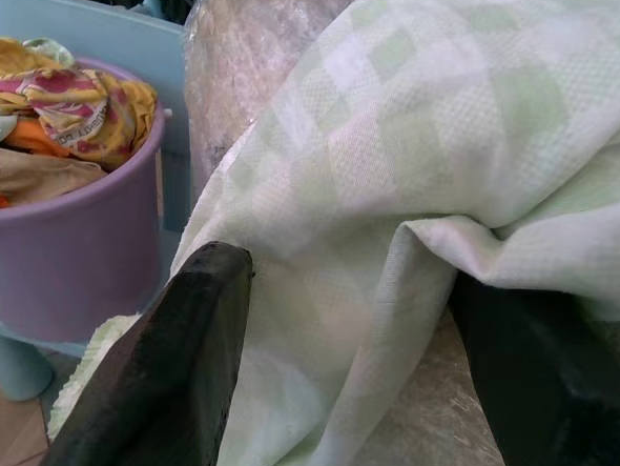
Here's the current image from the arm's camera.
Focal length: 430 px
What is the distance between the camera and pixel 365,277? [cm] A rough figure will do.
9 cm.

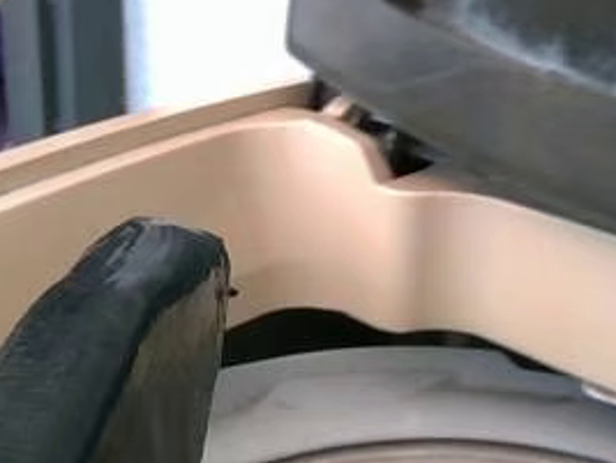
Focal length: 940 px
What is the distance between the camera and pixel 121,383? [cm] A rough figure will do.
7 cm.

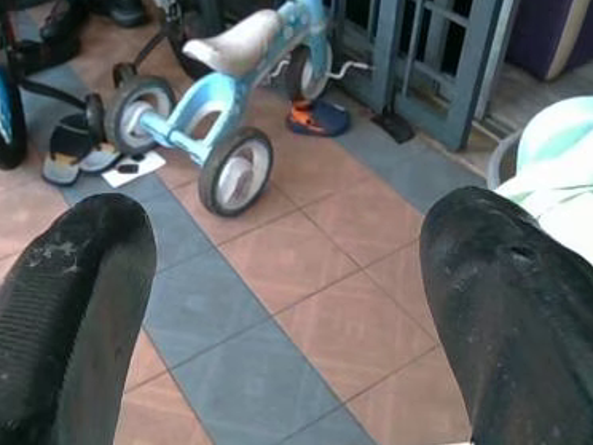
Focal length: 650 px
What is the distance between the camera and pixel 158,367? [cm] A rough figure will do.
103 cm.

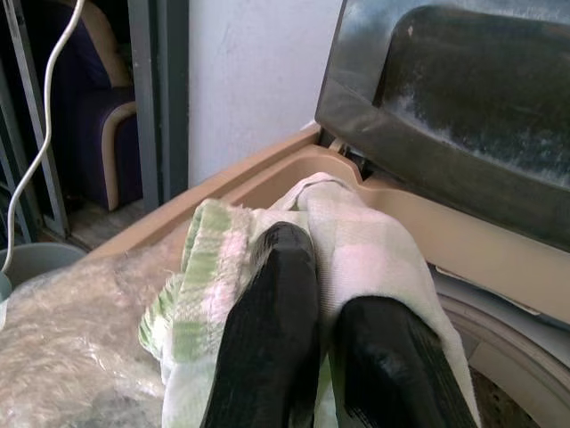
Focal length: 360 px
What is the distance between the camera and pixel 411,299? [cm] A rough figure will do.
7 cm.

